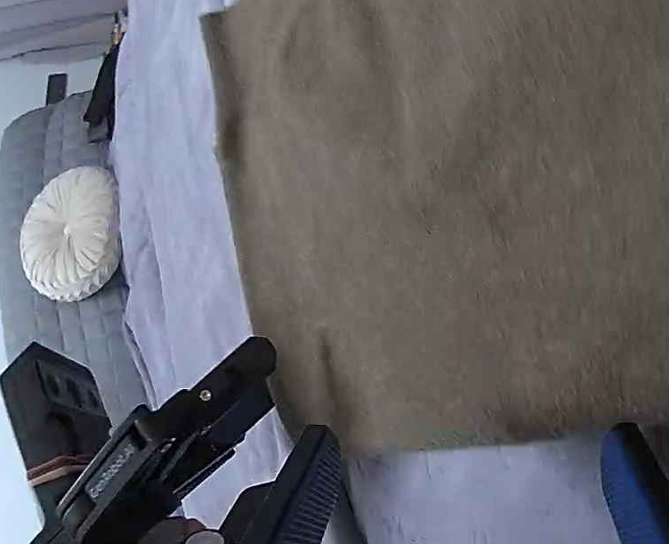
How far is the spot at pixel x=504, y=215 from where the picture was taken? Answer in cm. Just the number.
13

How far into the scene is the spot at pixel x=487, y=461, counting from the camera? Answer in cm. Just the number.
16

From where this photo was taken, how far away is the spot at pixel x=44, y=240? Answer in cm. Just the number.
140

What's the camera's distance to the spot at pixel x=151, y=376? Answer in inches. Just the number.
49

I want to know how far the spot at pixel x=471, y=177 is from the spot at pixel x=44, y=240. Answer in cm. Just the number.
154

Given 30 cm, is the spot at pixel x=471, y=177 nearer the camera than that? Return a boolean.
True

